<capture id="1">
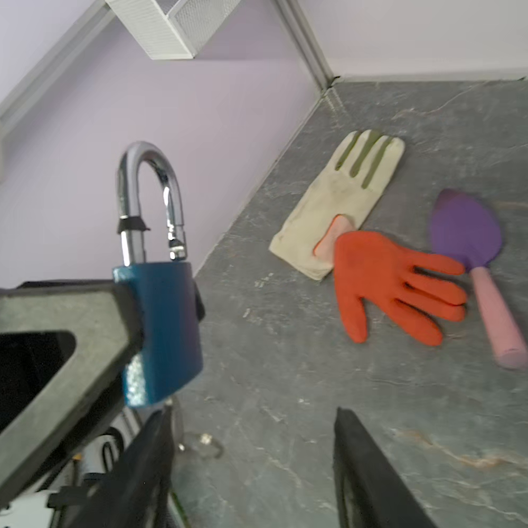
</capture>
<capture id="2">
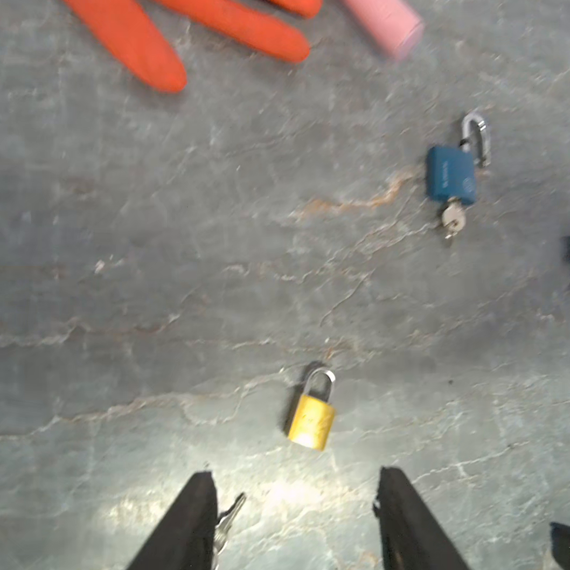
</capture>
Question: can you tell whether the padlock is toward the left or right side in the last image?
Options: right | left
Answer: right

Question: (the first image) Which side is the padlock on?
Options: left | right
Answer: left

